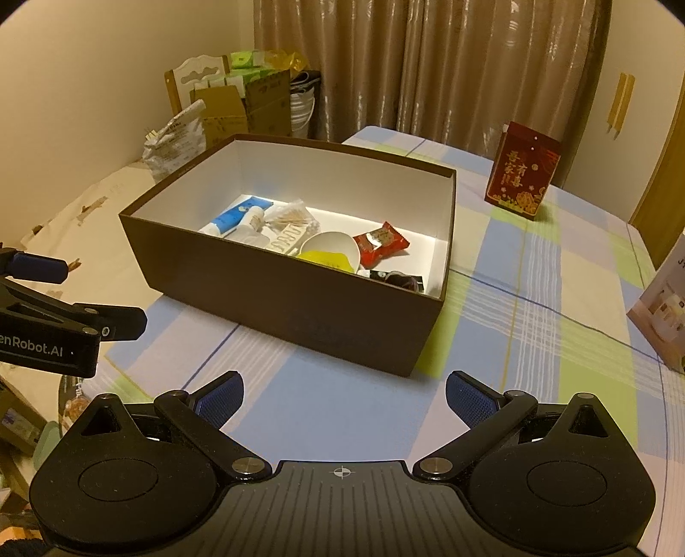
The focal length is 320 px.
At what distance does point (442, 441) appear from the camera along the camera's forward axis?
25.0cm

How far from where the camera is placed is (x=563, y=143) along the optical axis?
43.54 inches

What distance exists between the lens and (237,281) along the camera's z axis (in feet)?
0.89

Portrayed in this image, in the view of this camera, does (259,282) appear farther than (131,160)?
No

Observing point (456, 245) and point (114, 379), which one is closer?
point (114, 379)

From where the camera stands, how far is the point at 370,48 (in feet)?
3.90

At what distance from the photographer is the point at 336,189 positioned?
0.44m

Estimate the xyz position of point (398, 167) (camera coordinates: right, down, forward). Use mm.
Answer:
(75, -168, 385)

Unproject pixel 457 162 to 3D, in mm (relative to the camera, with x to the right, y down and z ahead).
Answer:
(257, -297, 625)

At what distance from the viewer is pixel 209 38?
122.7 centimetres

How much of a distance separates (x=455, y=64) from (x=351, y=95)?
581 millimetres

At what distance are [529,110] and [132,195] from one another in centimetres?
176.1

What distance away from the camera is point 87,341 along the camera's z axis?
10.3 cm

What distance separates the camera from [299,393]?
27.8 centimetres

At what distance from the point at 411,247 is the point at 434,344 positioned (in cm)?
15.6

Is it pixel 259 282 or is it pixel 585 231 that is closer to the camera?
pixel 259 282

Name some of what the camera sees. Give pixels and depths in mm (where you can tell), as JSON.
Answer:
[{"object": "white cup", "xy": [329, 245], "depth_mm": 380}, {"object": "dark packet", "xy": [397, 278]}, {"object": "white product box", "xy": [661, 307]}, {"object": "red snack packet", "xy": [380, 241], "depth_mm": 394}, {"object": "red gift box", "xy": [519, 176], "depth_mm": 455}, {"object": "blue tube", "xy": [229, 217], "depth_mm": 429}]

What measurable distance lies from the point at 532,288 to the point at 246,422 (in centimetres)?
38.7
